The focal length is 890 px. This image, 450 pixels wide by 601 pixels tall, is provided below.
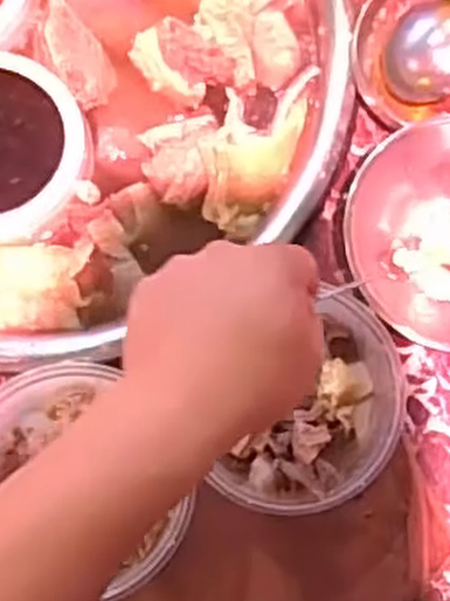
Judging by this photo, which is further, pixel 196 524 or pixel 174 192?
pixel 174 192

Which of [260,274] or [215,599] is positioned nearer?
[260,274]

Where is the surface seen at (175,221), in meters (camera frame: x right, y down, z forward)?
(-0.033, -0.054, 0.627)

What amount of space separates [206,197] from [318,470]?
0.679 ft

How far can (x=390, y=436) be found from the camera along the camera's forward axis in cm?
52.9

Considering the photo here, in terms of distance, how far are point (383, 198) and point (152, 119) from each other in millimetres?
177

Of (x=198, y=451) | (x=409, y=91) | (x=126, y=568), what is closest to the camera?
(x=198, y=451)

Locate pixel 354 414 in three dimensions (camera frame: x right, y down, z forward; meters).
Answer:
(0.083, 0.072, 0.556)

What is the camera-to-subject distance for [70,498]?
349 millimetres

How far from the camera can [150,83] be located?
2.103ft

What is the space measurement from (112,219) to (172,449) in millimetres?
266

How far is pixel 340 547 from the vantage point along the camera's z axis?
1.825 ft

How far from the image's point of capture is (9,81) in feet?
2.076

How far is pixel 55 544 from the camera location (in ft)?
1.120

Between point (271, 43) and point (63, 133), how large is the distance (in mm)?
159

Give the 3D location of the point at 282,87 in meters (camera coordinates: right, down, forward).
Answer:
(0.042, -0.151, 0.637)

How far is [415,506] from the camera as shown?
0.564m

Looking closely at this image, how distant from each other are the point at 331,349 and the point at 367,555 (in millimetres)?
134

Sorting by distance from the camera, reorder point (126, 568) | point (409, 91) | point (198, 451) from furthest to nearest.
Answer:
point (409, 91) > point (126, 568) > point (198, 451)

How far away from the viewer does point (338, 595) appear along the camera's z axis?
1.814 ft

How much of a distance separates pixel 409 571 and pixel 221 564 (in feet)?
0.394

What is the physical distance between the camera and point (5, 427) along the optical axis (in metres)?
0.542

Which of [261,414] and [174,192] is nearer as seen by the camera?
[261,414]
